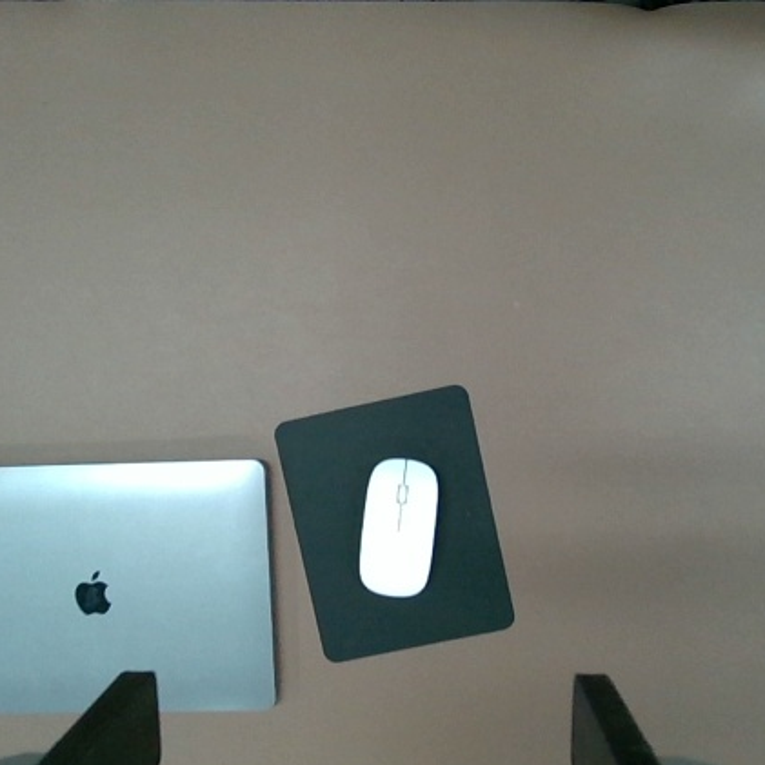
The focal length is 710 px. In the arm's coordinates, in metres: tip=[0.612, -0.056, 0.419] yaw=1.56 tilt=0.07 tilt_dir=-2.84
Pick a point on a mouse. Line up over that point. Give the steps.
Mouse: at (397, 540)
Where the gripper would land: (408, 511)
Gap right in the picture ≈ -0.010 m
Gap up in the picture ≈ -0.023 m
Picture right, in the arm's axes = (cos(yaw), sin(yaw)) = (cos(1.56), sin(1.56)) = (0.011, 1.000)
Picture up, in the arm's axes = (-sin(yaw), cos(yaw)) = (-1.000, 0.011)
Move = gap right × picture right + gap up × picture up = -0.010 × (0.011, 1.000) + (-0.023) × (-1.000, 0.011) = (0.023, -0.010) m
Goal = tip + move = (0.612, -0.056) + (0.023, -0.010) = (0.635, -0.066) m
Length of the move = √(0.023² + (-0.010)²) = 0.025 m
Already lined up (within 0.02 m)? 0.025 ≥ 0.02, so no
